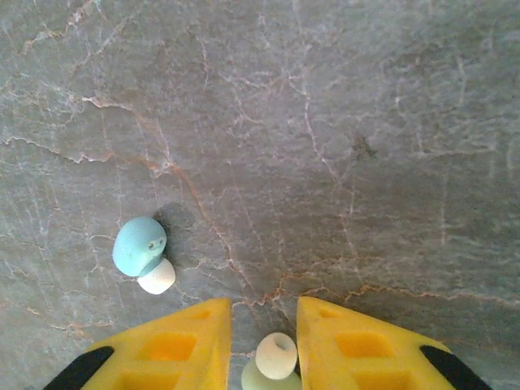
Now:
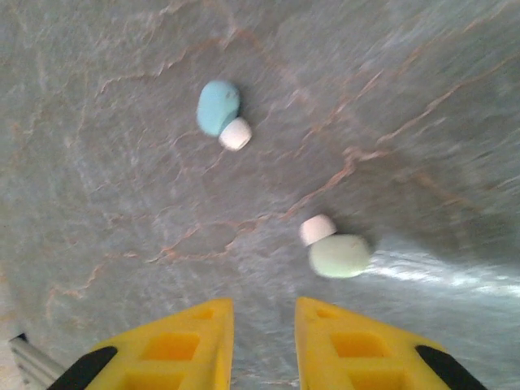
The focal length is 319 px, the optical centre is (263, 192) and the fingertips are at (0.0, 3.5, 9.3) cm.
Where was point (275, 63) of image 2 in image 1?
[212, 222]
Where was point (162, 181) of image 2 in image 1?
[74, 265]
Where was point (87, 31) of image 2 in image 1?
out of view
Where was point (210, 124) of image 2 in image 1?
[128, 266]
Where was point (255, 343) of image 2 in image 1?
out of view
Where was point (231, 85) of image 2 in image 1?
[157, 226]
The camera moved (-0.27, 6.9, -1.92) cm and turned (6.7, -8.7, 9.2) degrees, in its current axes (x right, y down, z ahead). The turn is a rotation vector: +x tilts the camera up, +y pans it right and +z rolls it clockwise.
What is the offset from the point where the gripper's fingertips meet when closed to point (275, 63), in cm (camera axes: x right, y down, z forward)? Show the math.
Same point in image 1: (212, 222)
Lens distortion: small
With the camera's turn undone = (212, 222) rotated by (-6.7, 8.7, -9.2) degrees = (269, 264)
Shift in y = 264 - 63 = 201 px
Pixels from centre = 264 - 192 = 72 px
Depth = (focal length * move down - pixels from centre * move ahead) / shift = (319 * 6.9 - 72 * (-1.92)) / 201 = (2201.1 - (-138.24)) / 201 = 2339.34 / 201 = 11.6 cm
Right of the camera = (x - centre x) * depth / focal length = (275 - 263) * 11.6 / 319 = 0.4 cm
Down from the camera = (y - centre y) * depth / focal length = (63 - 192) * 11.6 / 319 = -4.7 cm
From the fingertips = (right, down, depth) - fingertips = (0.4, -4.7, 11.6) - (0.0, 3.5, 9.3) = (0.4, -8.2, 2.3) cm
If I closed now, would that point be between the fingertips? no
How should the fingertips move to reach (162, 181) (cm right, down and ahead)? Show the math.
Same point in image 1: (74, 265)
Lens distortion: small
With the camera's turn undone = (74, 265) rotated by (-6.7, 8.7, -9.2) degrees = (145, 324)
Shift in y = 324 - 181 = 143 px
Pixels from centre = 324 - 192 = 132 px
Depth = (focal length * move down - pixels from centre * move ahead) / shift = (319 * 6.9 - 132 * (-1.92)) / 143 = (2201.1 - (-253.44)) / 143 = 2454.54 / 143 = 17.2 cm
Right of the camera = (x - centre x) * depth / focal length = (162 - 263) * 17.2 / 319 = -5.4 cm
Down from the camera = (y - centre y) * depth / focal length = (181 - 192) * 17.2 / 319 = -0.6 cm
From the fingertips = (right, down, depth) - fingertips = (-5.4, -0.6, 17.2) - (0.0, 3.5, 9.3) = (-5.4, -4.1, 7.9) cm
If I closed now, would that point be between the fingertips? no
